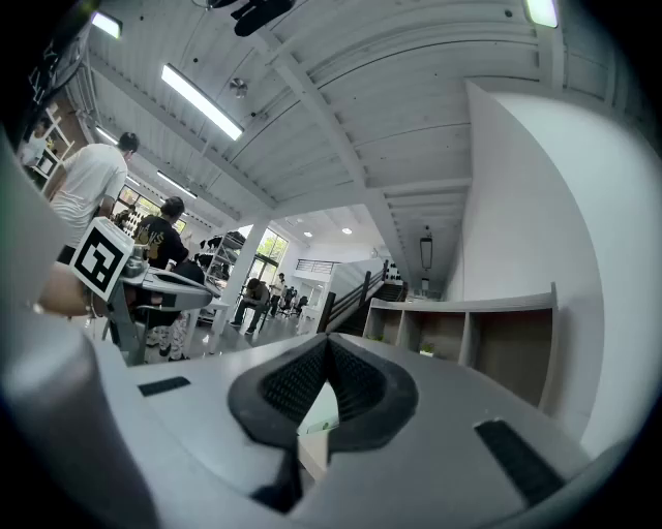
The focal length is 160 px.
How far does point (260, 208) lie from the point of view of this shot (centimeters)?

321.8 centimeters

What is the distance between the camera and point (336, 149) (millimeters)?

1426 millimeters

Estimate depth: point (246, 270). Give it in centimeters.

299.7 centimeters

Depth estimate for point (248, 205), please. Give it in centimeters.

326.4 centimeters

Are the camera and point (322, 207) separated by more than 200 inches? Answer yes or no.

no

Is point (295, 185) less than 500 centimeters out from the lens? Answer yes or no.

yes

